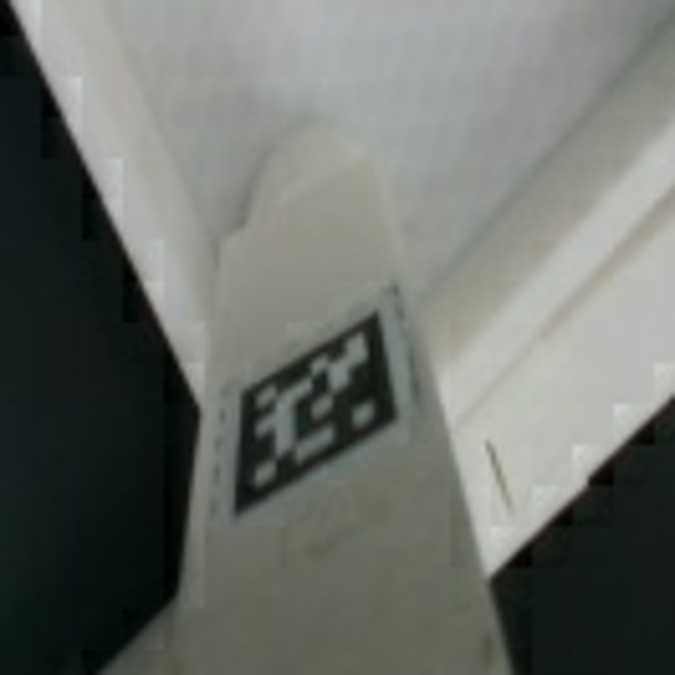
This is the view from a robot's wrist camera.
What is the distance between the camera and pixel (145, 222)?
15.6 centimetres
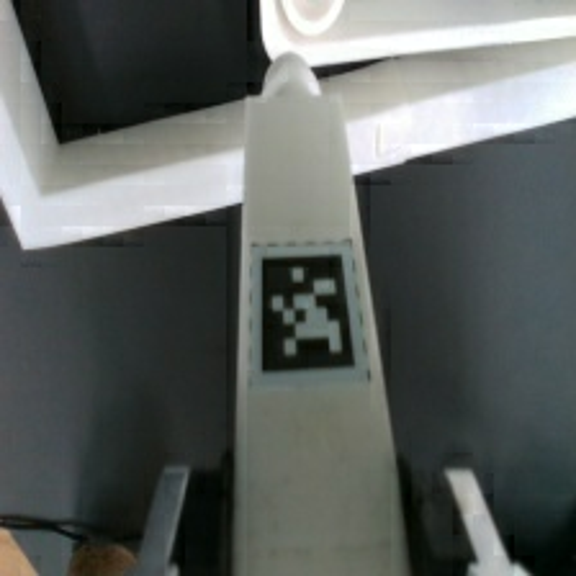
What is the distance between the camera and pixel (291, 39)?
20.3 centimetres
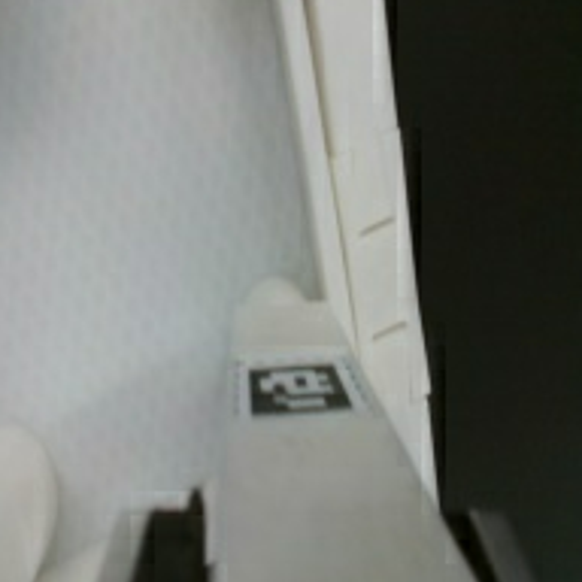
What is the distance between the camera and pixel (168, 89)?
16.9 centimetres
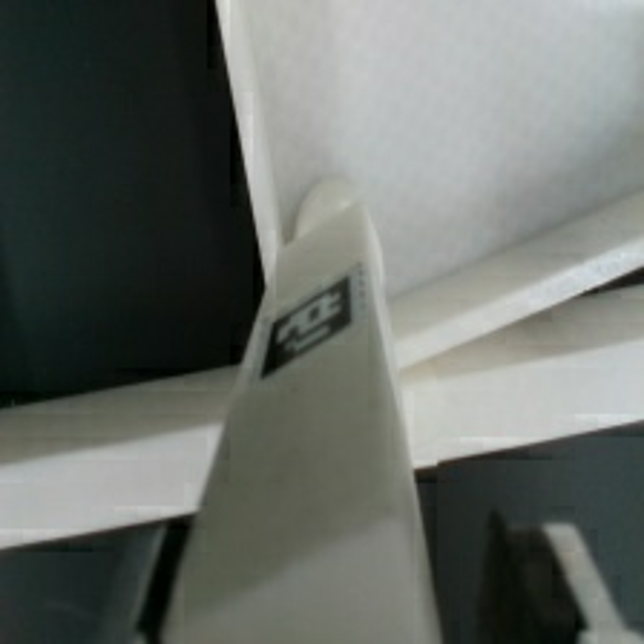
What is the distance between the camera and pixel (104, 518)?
17.6 centimetres
